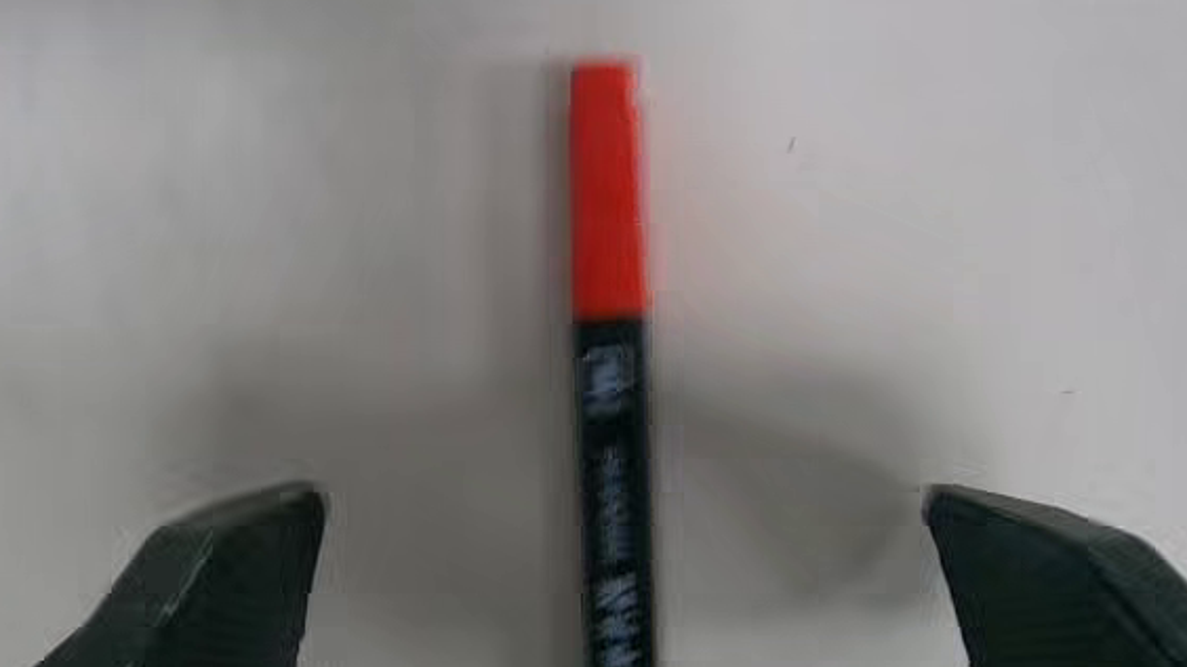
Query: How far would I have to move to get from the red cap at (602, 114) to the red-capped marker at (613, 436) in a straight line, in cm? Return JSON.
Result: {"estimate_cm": 4.1}
